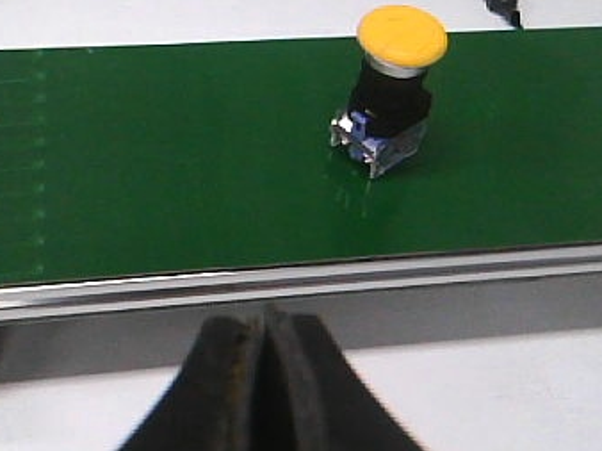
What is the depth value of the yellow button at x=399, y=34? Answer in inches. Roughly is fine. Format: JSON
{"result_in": 14}
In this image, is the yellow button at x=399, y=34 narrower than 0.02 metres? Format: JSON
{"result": false}
